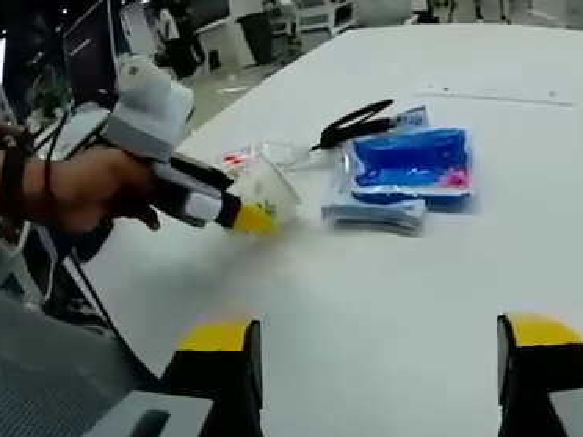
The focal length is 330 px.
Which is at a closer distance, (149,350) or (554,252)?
(554,252)

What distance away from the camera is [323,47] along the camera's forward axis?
97.6 centimetres

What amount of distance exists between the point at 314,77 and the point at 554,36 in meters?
0.70

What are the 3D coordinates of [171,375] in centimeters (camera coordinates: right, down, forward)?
(-3.6, 4.4, 8.2)

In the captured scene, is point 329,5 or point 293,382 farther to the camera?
point 329,5

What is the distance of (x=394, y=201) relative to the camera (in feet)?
1.09

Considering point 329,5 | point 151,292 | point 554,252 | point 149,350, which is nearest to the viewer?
point 554,252

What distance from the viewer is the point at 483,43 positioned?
2.175 feet

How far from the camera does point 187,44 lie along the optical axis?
4.61m

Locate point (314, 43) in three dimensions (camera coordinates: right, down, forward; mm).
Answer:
(153, -1713, 2939)

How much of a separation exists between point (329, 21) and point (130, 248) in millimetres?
2797

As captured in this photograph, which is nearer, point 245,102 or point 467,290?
point 467,290

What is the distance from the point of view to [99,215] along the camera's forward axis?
0.26 meters

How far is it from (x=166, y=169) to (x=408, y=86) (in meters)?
0.49

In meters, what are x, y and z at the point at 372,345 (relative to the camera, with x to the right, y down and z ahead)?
(0.058, 0.100, 0.239)

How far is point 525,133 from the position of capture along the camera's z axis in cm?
35.1

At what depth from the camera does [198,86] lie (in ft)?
14.08

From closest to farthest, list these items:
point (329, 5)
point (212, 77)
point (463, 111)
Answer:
point (463, 111), point (329, 5), point (212, 77)

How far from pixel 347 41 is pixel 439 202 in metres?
0.86

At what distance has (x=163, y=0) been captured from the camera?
460.3cm

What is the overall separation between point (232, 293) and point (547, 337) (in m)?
0.29

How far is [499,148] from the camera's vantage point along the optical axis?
35.1 cm

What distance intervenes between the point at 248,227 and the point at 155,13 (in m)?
6.04
